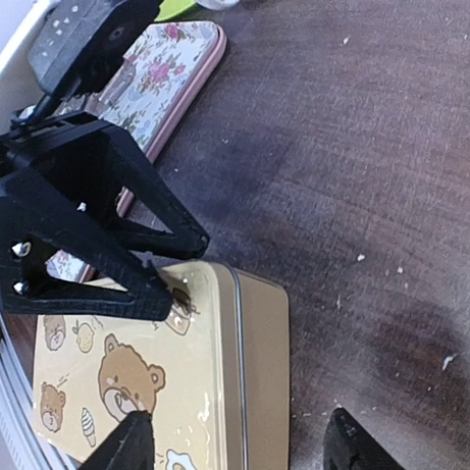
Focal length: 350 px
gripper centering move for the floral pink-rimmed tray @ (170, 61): 6.3 cm left / 12.8 cm up
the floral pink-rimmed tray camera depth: 30.9 cm
